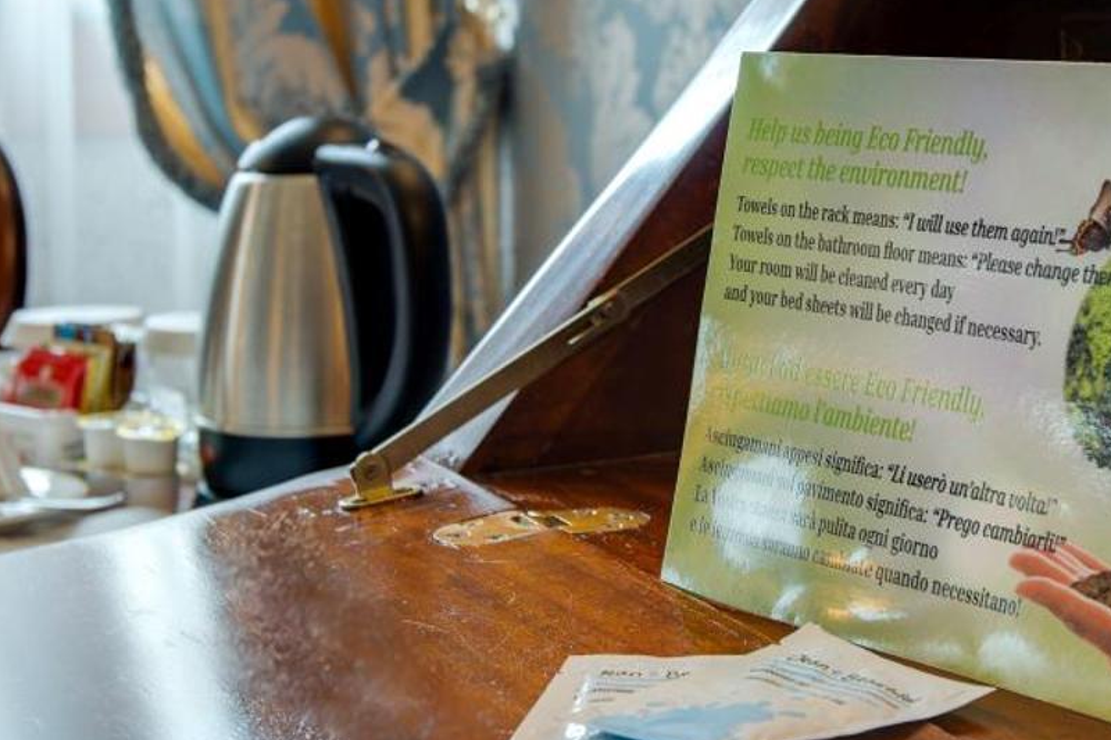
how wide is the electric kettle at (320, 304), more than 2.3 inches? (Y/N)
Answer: Y
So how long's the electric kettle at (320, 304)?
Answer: roughly 7.6 inches
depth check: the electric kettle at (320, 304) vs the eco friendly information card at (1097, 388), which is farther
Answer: the electric kettle
